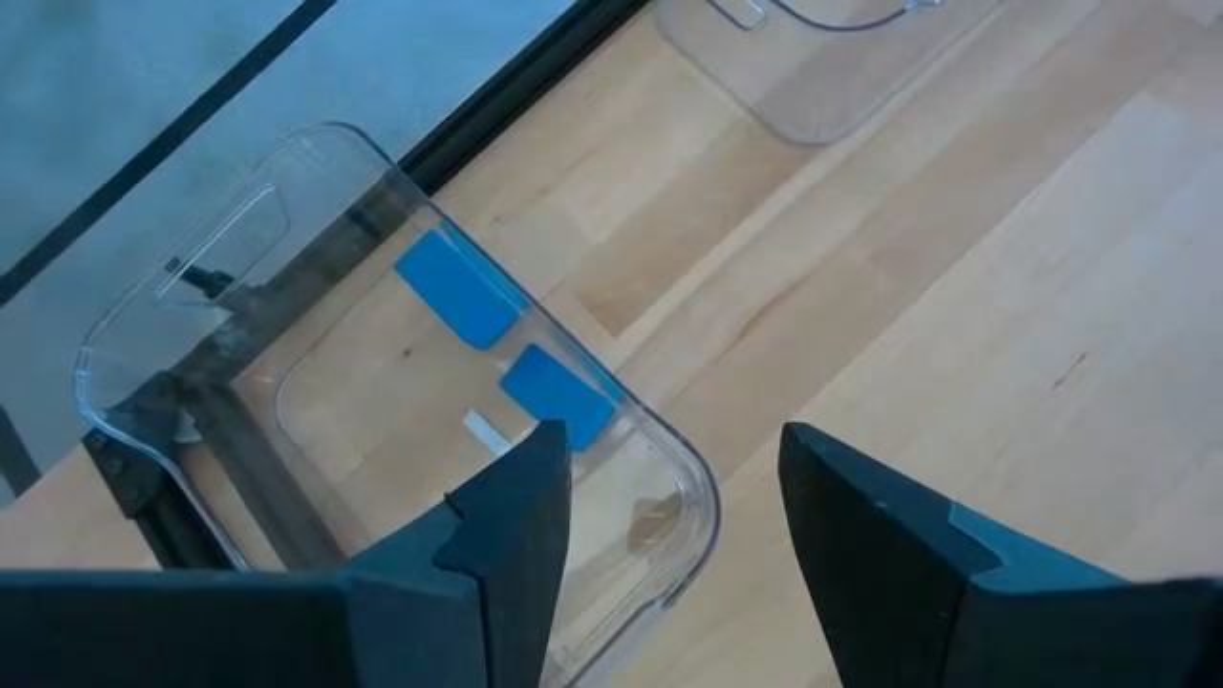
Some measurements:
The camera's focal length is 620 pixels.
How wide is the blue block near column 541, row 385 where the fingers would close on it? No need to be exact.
3 centimeters
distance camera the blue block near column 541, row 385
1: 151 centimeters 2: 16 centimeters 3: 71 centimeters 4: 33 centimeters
4
